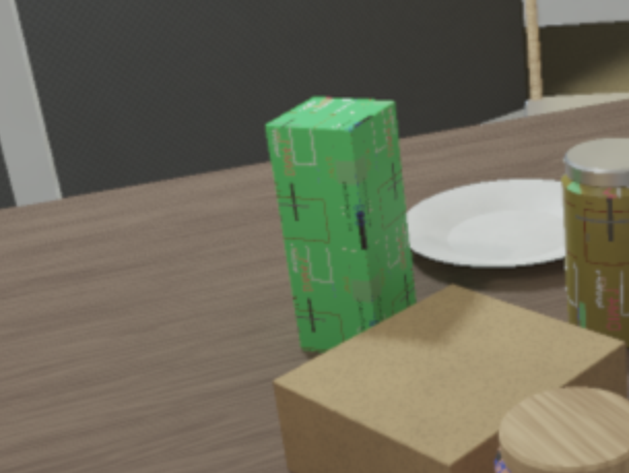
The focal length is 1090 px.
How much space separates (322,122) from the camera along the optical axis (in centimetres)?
83.2

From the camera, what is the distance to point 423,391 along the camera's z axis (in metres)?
0.693

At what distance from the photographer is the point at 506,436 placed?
0.539 metres

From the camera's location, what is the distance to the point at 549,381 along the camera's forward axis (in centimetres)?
68.1

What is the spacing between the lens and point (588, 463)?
0.507 meters

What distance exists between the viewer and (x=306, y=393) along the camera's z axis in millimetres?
714
